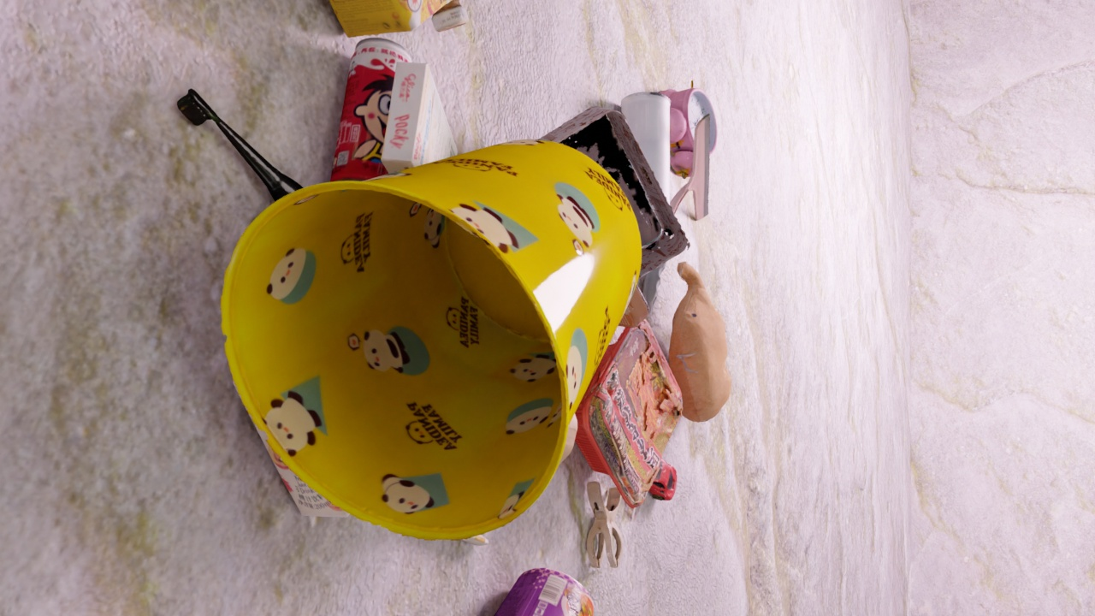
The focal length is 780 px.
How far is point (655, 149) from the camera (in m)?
1.000
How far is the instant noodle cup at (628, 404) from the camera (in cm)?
93.3
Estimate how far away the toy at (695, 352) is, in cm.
110.7
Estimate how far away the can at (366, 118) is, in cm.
65.9
